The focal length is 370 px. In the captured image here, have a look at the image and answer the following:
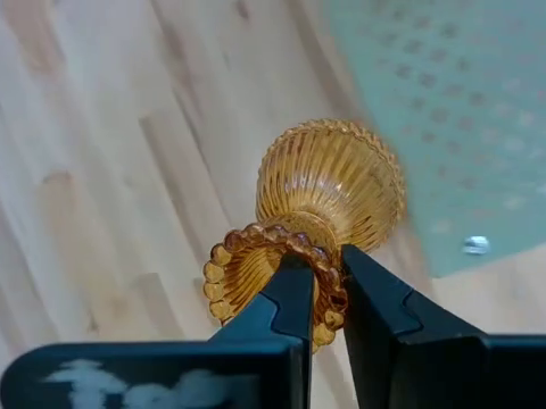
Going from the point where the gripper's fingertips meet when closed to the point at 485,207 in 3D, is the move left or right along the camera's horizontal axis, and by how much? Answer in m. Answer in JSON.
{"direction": "right", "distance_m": 0.078}

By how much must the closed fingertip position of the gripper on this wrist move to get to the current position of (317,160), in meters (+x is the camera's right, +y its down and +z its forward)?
(-0.001, -0.034, 0.028)

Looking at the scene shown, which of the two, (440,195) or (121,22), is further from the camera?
(121,22)

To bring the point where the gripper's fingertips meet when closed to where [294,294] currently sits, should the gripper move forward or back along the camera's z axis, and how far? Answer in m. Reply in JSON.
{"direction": "back", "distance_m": 0.035}

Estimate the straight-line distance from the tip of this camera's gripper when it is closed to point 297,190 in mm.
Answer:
32

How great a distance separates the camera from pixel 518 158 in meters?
0.155

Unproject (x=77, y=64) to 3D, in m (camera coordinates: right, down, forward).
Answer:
(-0.182, -0.132, 0.355)

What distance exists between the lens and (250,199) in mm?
331

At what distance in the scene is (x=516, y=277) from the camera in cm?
28.4

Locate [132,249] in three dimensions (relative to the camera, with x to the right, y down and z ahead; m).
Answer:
(-0.135, 0.043, 0.365)

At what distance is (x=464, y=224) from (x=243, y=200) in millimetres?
204

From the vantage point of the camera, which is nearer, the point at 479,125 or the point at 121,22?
the point at 479,125

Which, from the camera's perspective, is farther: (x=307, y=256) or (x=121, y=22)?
(x=121, y=22)

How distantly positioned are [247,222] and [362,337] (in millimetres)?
260

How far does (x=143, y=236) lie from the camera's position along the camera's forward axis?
0.361 metres

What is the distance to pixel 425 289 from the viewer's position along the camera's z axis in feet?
0.993

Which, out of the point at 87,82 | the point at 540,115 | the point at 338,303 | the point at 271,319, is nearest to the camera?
the point at 271,319

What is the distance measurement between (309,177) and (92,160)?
0.299 metres

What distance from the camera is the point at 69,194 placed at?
1.228 ft

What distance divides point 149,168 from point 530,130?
0.986 ft

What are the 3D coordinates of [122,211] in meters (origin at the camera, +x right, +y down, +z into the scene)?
(-0.144, 0.007, 0.363)

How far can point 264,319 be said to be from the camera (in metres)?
0.064

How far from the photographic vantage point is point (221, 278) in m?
0.106

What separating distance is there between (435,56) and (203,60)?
22.2 cm

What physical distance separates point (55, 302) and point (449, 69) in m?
0.417

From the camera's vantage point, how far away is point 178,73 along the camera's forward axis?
333 millimetres

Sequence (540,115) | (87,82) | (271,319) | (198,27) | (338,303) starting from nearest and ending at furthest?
(271,319)
(338,303)
(540,115)
(198,27)
(87,82)
